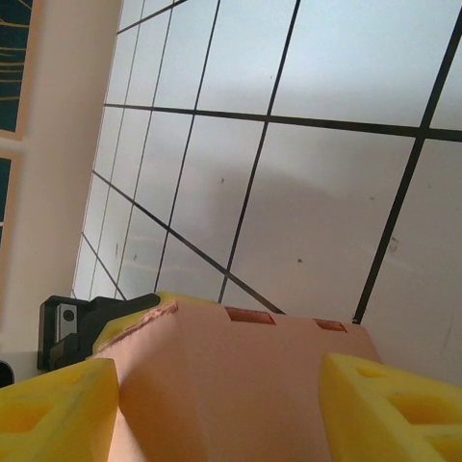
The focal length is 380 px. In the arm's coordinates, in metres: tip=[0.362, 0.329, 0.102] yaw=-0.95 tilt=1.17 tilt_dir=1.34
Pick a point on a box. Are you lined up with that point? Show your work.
Box: at (218, 380)
Spot straight below the gripper: (290, 371)
Offset right in the image ≈ 0.006 m, ignoring height (the point only appears left of the landing spot because of the viewpoint)
Offset up in the image ≈ 0.000 m
Image right, in the arm's axes = (cos(yaw), sin(yaw)) = (cos(-0.95), sin(-0.95)) = (0.582, -0.813)
Image up, in the arm's axes = (-sin(yaw), cos(yaw)) = (0.813, 0.582)
Move = offset right · image right + offset up · image up = 0.006 · (0.582, -0.813) + 0.000 · (0.813, 0.582) = (0.003, -0.005) m
New position = tip + move = (0.362, 0.329) + (0.003, -0.005) = (0.365, 0.324) m
Distance to move = √(0.003² + (-0.005)²) = 0.006 m
Lined up (within 0.02 m)? 0.006 < 0.02, so yes
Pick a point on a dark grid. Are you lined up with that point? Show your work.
Dark grid: at (423, 132)
Spot straight below the gripper: (290, 371)
Offset right in the image ≈ 0.020 m
Offset up in the image ≈ 0.084 m
Image right, in the arm's axes = (cos(yaw), sin(yaw)) = (cos(-0.95), sin(-0.95)) = (0.582, -0.813)
Image up, in the arm's axes = (-sin(yaw), cos(yaw)) = (0.813, 0.582)
Move = offset right · image right + offset up · image up = 0.020 · (0.582, -0.813) + 0.084 · (0.813, 0.582) = (0.080, 0.033) m
New position = tip + move = (0.362, 0.329) + (0.080, 0.033) = (0.442, 0.362) m
Distance to move = √(0.080² + 0.033²) = 0.087 m
Lined up (within 0.02 m)? 0.087 ≥ 0.02, so no
